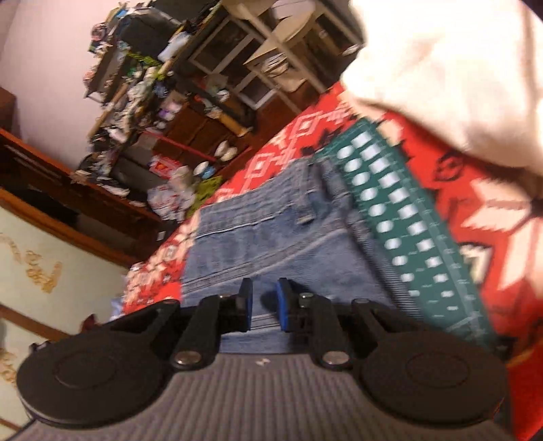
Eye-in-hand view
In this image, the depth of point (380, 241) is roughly 5.9 inches.
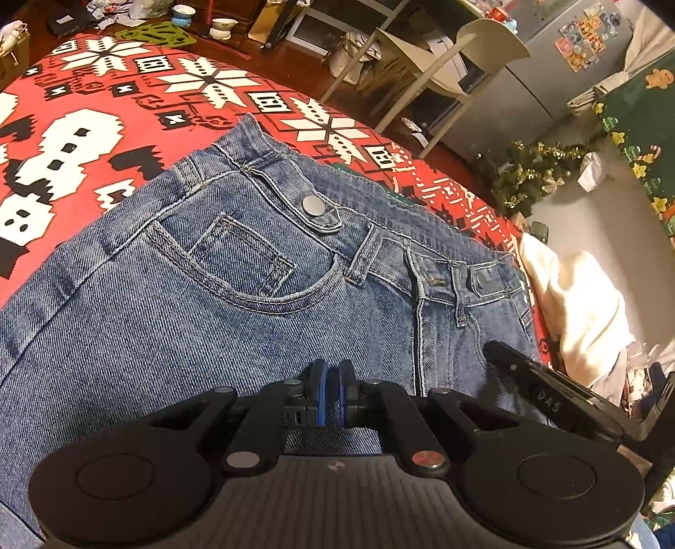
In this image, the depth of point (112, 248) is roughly 5.2 inches.
